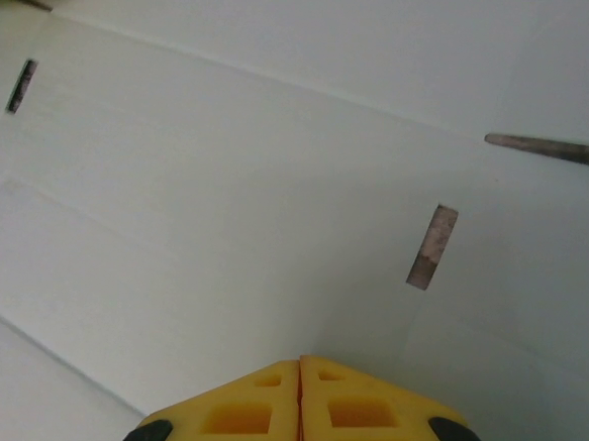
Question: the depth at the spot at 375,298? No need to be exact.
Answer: Approx. 10 cm.

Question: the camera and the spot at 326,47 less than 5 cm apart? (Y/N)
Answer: N.

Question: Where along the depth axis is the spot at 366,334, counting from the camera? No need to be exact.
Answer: Approx. 10 cm.

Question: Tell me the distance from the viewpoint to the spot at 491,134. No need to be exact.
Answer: Approx. 9 cm.

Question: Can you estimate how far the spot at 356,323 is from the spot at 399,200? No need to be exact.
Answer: Approx. 3 cm.

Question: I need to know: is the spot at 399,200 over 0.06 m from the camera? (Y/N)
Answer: Y.

